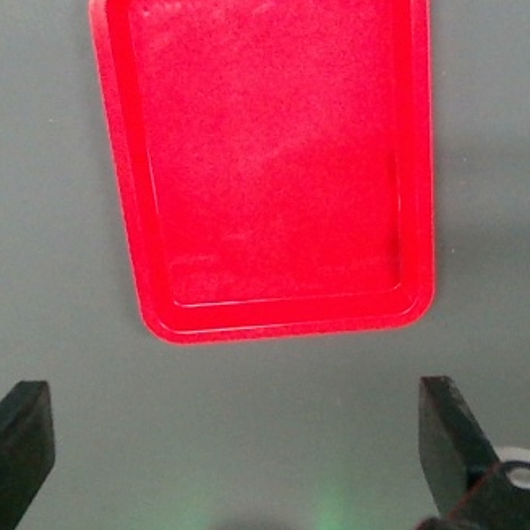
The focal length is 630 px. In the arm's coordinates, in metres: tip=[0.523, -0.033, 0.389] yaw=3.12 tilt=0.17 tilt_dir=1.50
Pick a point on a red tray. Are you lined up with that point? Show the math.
Red tray: pixel (265, 145)
Where the gripper would land: (268, 135)
Offset right in the image ~ -0.004 m
Offset up in the image ~ -0.008 m
Image right, in the arm's axes = (cos(yaw), sin(yaw)) = (cos(3.12), sin(3.12)) = (-1.000, 0.022)
Image up, in the arm's axes = (-sin(yaw), cos(yaw)) = (-0.022, -1.000)
Move = offset right * image right + offset up * image up = -0.004 * (-1.000, 0.022) + (-0.008) * (-0.022, -1.000) = (0.004, 0.008) m
Target = tip + move = (0.523, -0.033) + (0.004, 0.008) = (0.527, -0.025) m
Length of the move = sqrt(0.004**2 + 0.008**2) = 0.009 m
Lined up (within 0.02 m)? 0.009 < 0.02, so yes
